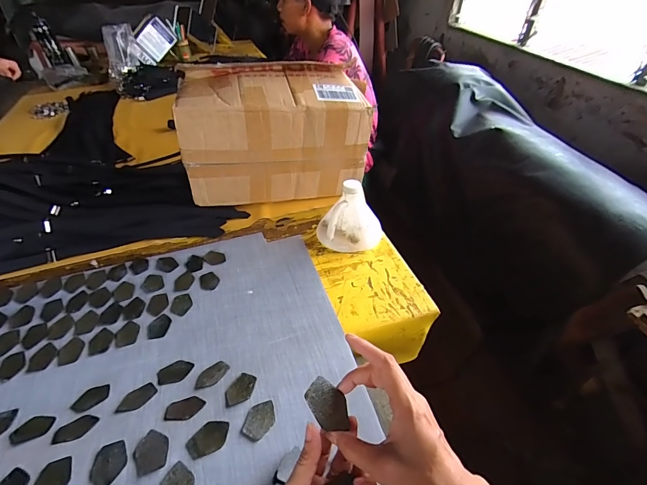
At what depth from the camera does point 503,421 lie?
138.7 cm

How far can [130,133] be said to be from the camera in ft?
4.448

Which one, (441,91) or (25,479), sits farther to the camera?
(441,91)

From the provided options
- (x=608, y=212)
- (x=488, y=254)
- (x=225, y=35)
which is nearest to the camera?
(x=608, y=212)

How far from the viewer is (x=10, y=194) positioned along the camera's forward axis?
822mm

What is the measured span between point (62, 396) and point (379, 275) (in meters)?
0.590

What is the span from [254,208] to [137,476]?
0.629 meters

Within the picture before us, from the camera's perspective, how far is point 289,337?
24.16 inches

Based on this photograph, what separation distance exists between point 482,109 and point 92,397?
154.8 centimetres

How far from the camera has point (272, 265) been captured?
2.494 feet

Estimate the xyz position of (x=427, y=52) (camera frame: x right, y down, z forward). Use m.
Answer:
(0.642, -1.173, 2.119)

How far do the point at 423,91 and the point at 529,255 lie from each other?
1017 mm

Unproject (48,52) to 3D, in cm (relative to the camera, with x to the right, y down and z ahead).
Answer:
(-157.8, -108.7, 196.6)

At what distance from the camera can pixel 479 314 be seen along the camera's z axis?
55.40 inches

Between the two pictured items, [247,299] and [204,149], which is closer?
[247,299]

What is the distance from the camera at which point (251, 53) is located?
2.300 meters

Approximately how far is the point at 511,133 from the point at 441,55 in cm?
100.7

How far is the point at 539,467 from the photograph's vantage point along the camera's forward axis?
1.296m

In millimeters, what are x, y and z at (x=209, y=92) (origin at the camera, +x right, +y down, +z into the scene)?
(-258, -340, 779)

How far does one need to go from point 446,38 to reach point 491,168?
1.542 m

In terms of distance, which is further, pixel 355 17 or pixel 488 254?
pixel 355 17

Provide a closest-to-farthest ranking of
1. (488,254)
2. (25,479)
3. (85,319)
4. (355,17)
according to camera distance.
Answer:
(25,479) < (85,319) < (488,254) < (355,17)

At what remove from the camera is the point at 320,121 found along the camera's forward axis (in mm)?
798
